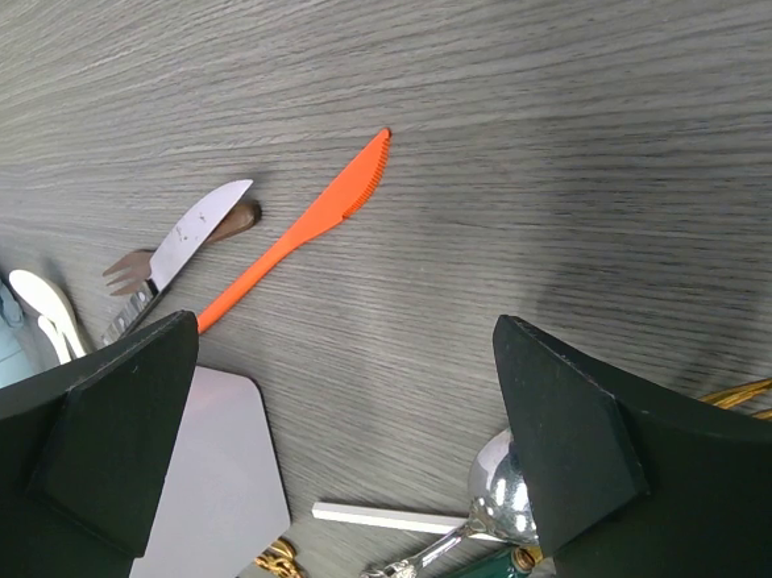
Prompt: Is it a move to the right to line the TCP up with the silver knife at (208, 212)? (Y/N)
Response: N

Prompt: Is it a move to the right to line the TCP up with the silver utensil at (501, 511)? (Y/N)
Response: Y

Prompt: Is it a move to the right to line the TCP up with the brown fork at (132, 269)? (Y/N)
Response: N

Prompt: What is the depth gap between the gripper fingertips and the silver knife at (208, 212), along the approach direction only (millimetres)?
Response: 83 mm

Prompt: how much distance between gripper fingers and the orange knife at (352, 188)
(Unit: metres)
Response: 0.058 m

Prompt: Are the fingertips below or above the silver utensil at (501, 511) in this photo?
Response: above

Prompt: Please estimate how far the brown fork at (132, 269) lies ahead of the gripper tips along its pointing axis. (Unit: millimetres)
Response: 116 mm

